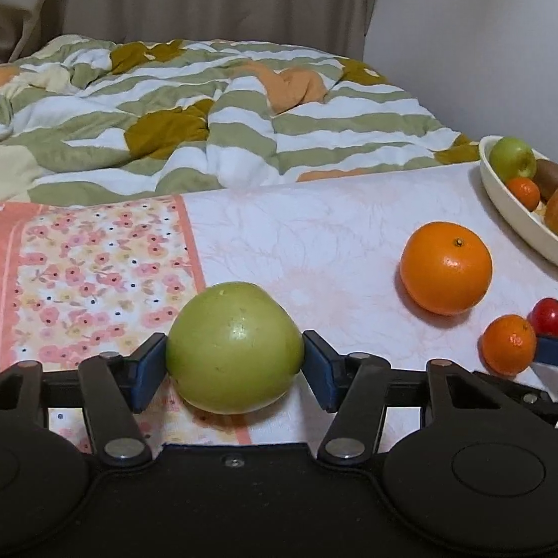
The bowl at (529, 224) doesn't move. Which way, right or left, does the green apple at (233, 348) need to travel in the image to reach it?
right
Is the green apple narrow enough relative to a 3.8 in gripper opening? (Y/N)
Y
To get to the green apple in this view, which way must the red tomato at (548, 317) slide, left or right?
left
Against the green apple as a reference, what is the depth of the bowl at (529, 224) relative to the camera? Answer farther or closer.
farther
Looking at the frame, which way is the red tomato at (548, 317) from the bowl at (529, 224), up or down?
down
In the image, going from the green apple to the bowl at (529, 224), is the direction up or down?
up
